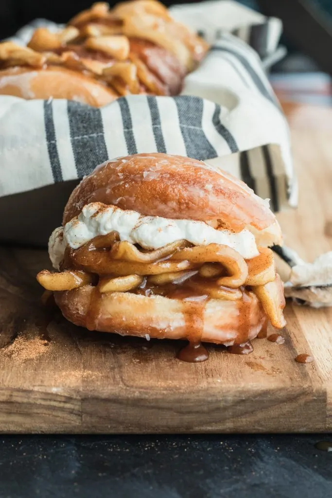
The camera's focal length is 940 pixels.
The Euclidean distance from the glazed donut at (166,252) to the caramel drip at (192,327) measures 32 millimeters.
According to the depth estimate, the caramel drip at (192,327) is 377 millimeters from the camera.
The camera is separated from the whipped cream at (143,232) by 373 millimeters.
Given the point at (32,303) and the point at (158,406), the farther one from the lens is the point at (32,303).
